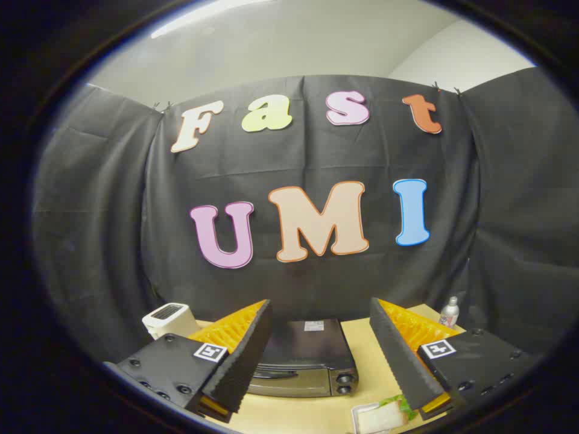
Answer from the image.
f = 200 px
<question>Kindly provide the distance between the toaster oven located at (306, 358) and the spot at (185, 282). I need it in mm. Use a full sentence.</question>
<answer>Taking depth into account, the toaster oven located at (306, 358) and the spot at (185, 282) are 741 millimetres apart.</answer>
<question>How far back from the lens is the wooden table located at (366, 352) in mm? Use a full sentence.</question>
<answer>From the viewpoint of this photo, the wooden table located at (366, 352) is 464 millimetres away.</answer>
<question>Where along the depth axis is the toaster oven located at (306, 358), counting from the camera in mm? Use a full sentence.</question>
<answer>By my estimate, the toaster oven located at (306, 358) is 296 millimetres from the camera.</answer>
